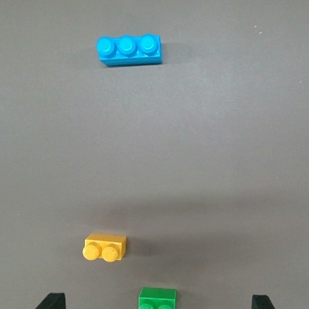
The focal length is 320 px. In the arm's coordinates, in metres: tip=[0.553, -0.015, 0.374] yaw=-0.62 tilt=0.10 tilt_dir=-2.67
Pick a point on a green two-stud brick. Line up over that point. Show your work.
Green two-stud brick: pixel (158, 303)
Going straight down, the gripper lands at: (184, 181)
Offset right in the picture ≈ -0.044 m
Offset up in the picture ≈ -0.202 m
Picture right, in the arm's axes = (cos(yaw), sin(yaw)) = (cos(-0.62), sin(-0.62)) = (0.814, -0.581)
Picture up, in the arm's axes = (-sin(yaw), cos(yaw)) = (0.581, 0.814)
Move = offset right × picture right + offset up × picture up = -0.044 × (0.814, -0.581) + (-0.202) × (0.581, 0.814) = (-0.153, -0.139) m
Target = tip + move = (0.553, -0.015) + (-0.153, -0.139) = (0.400, -0.154) m
Distance to move = √((-0.153)² + (-0.139)²) = 0.207 m
Lined up already (within 0.02 m)? 0.207 ≥ 0.02, so no
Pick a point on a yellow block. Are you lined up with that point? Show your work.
Yellow block: pixel (105, 248)
Going straight down, the gripper lands at: (184, 181)
Offset right in the picture ≈ -0.126 m
Offset up in the picture ≈ -0.100 m
Picture right, in the arm's axes = (cos(yaw), sin(yaw)) = (cos(-0.62), sin(-0.62)) = (0.814, -0.581)
Picture up, in the arm's axes = (-sin(yaw), cos(yaw)) = (0.581, 0.814)
Move = offset right × picture right + offset up × picture up = -0.126 × (0.814, -0.581) + (-0.100) × (0.581, 0.814) = (-0.161, -0.008) m
Target = tip + move = (0.553, -0.015) + (-0.161, -0.008) = (0.392, -0.023) m
Distance to move = √((-0.161)² + (-0.008)²) = 0.161 m
Lined up (within 0.02 m)? 0.161 ≥ 0.02, so no
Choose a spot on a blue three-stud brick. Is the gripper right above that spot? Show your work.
Blue three-stud brick: pixel (129, 49)
Going straight down, the gripper lands at: (184, 181)
Offset right in the picture ≈ -0.075 m
Offset up in the picture ≈ 0.203 m
Picture right, in the arm's axes = (cos(yaw), sin(yaw)) = (cos(-0.62), sin(-0.62)) = (0.814, -0.581)
Picture up, in the arm's axes = (-sin(yaw), cos(yaw)) = (0.581, 0.814)
Move = offset right × picture right + offset up × picture up = -0.075 × (0.814, -0.581) + 0.203 × (0.581, 0.814) = (0.057, 0.209) m
Target = tip + move = (0.553, -0.015) + (0.057, 0.209) = (0.610, 0.194) m
Distance to move = √(0.057² + 0.209²) = 0.217 m
Lined up (within 0.02 m)? 0.217 ≥ 0.02, so no
